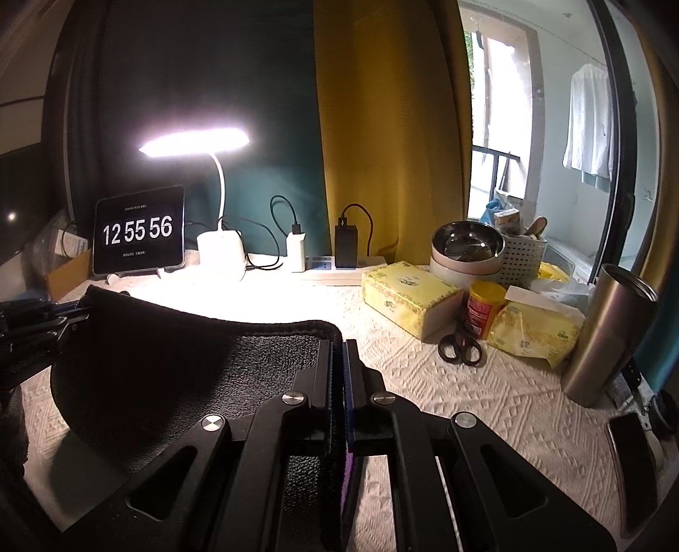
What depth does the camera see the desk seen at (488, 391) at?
9.1 in or so.
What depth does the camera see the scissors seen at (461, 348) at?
11.7 in or so.
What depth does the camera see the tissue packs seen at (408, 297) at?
12.5 in or so.
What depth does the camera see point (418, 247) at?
18.5 in or so.
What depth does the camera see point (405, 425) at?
2.5 in or so.
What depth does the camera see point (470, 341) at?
12.0 in or so.
